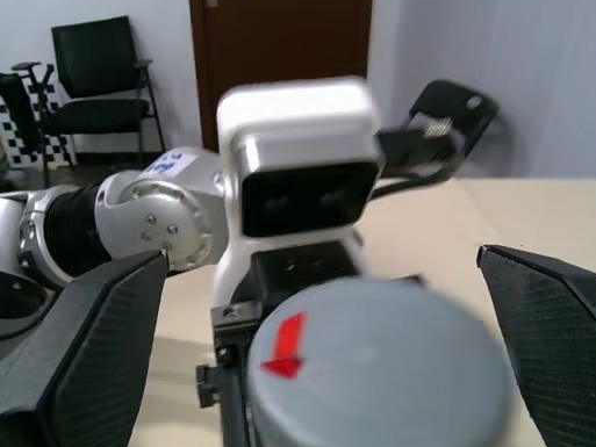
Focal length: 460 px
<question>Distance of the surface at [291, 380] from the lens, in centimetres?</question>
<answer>The depth is 7.4 cm.</answer>
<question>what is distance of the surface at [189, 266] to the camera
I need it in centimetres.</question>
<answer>Maybe 25.0 cm.</answer>
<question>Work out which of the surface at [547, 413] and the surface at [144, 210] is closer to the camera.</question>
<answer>It looks like the surface at [547, 413] is nearer.</answer>
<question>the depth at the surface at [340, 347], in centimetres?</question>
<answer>Roughly 7.9 cm from the viewpoint.</answer>
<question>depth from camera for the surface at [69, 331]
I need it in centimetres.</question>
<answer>It's roughly 6.4 cm from the lens.</answer>
